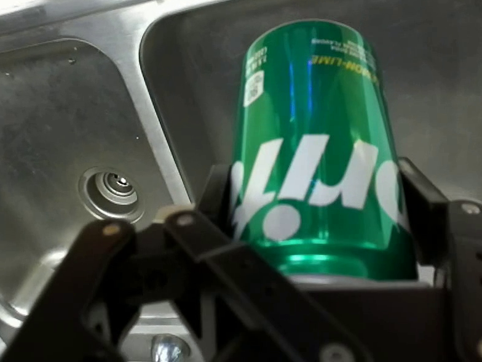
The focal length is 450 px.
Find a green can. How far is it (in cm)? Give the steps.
Position in the image: (313, 144)
Edges: (230, 172), (393, 142)
Span in the image = √((393 − 230)² + (172 − 142)²) = 166 px
True span ≈ 4.9 cm
Depth = focal length × true span / span in the image = 450 × 4.9 / 166 = 13.3 cm
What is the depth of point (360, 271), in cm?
10.2
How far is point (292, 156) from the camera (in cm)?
12.0
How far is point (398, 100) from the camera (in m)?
0.523
